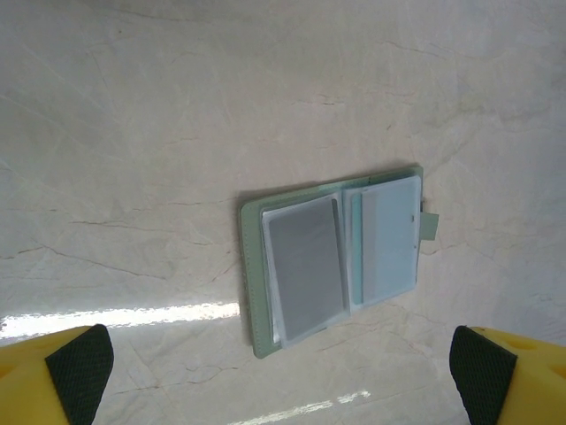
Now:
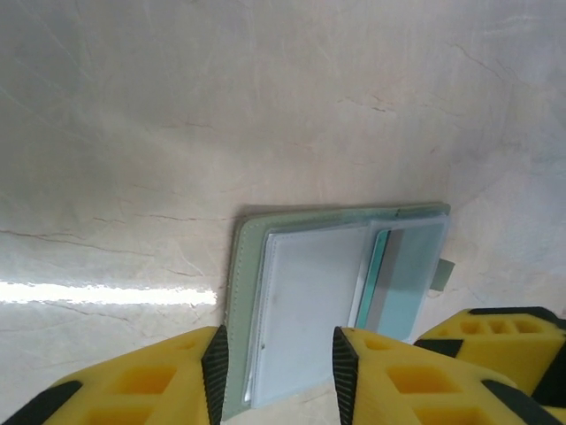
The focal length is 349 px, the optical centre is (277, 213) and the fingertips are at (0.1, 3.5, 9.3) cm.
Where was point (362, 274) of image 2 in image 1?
[348, 235]
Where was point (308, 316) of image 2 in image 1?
[308, 272]
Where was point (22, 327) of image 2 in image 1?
[99, 283]
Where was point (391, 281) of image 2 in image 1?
[376, 237]
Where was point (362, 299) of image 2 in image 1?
[353, 255]
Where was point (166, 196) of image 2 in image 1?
[176, 189]
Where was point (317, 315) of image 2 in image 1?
[316, 272]
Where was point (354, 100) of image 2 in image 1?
[305, 101]
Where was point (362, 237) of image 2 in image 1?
[339, 204]
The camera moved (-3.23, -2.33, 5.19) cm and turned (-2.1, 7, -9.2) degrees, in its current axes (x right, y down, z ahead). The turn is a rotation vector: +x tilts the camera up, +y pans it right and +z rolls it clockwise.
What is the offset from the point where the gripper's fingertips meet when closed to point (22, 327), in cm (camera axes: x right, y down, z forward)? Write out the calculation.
Same point in image 1: (99, 283)
Lens distortion: small
With the camera's turn undone = (99, 283) rotated by (2.1, -7, 9.2) degrees = (34, 240)
Shift in y = 240 - 327 = -87 px
Pixels from centre = 240 - 213 = 27 px
Depth = (focal length · move down - pixels from centre · move ahead) / shift = (349 · (-2.33) - 27 · 5.19) / (-87) = (-813.17 - 140.13) / (-87) = -953.3 / (-87) = 11.0 cm
Right of the camera ≈ -8.2 cm
Down from the camera ≈ 3.6 cm
Offset = (right, down, depth) - fingertips = (-8.2, 3.6, 11.0) - (0.1, 3.5, 9.3) = (-8.3, 0.1, 1.7) cm
Would the fingertips close on that exact spot? no
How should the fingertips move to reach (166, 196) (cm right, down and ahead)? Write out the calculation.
Same point in image 1: (176, 189)
Lens distortion: small
With the camera's turn undone = (176, 189) rotated by (2.1, -7, 9.2) degrees = (134, 155)
Shift in y = 155 - 196 = -41 px
Pixels from centre = 155 - 213 = -58 px
Depth = (focal length · move down - pixels from centre · move ahead) / shift = (349 · (-2.33) - (-58) · 5.19) / (-41) = (-813.17 - (-301.02)) / (-41) = -512.15 / (-41) = 12.5 cm
Right of the camera = (x - centre x) · depth / focal length = (166 - 277) · 12.5 / 349 = -4.0 cm
Down from the camera = (y - centre y) · depth / focal length = (196 - 213) · 12.5 / 349 = -0.6 cm
Offset = (right, down, depth) - fingertips = (-4.0, -0.6, 12.5) - (0.1, 3.5, 9.3) = (-4.1, -4.1, 3.2) cm
Would the fingertips close on that exact spot? no
